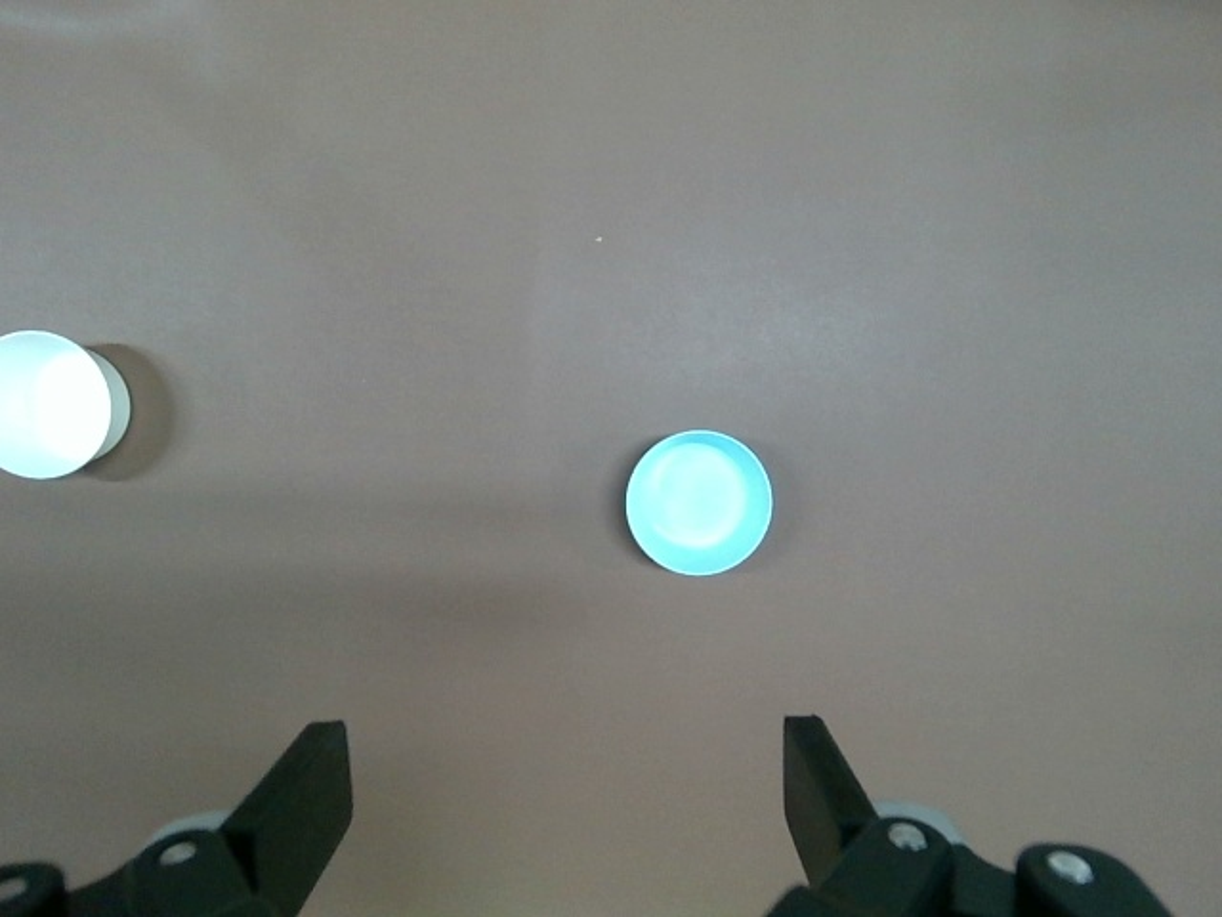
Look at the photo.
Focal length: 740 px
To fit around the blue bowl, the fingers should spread 0.122 m.
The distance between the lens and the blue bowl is 0.644 m.
